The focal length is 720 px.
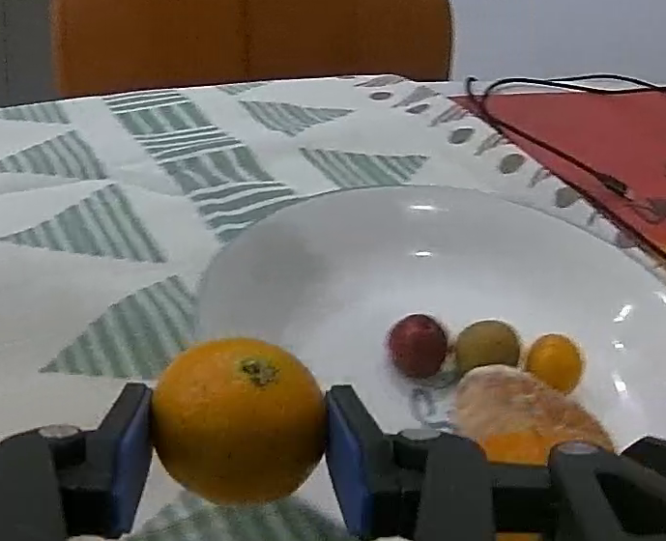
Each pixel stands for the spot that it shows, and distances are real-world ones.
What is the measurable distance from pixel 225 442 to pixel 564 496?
0.205 ft

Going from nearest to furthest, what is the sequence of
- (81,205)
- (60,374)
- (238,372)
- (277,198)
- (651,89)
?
(238,372)
(60,374)
(81,205)
(277,198)
(651,89)

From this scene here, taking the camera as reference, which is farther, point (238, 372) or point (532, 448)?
point (532, 448)

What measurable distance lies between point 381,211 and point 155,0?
1.500ft

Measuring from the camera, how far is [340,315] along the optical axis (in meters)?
0.302

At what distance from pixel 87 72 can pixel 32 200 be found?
0.973 ft

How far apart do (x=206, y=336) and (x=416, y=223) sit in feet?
0.431

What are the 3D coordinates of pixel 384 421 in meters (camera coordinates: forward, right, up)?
(0.262, 0.019, -0.056)

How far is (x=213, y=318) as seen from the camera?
0.247 metres

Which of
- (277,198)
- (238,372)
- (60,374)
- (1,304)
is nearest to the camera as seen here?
(238,372)

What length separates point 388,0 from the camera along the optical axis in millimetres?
796

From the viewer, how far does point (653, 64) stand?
912mm

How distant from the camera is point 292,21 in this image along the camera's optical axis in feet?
2.582

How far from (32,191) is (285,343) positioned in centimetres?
17.7

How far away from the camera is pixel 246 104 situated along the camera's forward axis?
48.6 cm

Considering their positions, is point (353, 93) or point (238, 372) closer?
point (238, 372)

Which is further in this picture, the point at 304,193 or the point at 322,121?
the point at 322,121

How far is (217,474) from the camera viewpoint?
12.8cm

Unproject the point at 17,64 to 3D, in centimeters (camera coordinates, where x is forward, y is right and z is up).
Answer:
(153.1, -73.7, 48.6)

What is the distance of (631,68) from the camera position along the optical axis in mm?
950

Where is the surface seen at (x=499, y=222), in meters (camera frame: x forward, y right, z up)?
(0.335, 0.079, 0.022)

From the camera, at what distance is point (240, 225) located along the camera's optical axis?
35.8 cm

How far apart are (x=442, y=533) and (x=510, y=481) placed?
2.3cm
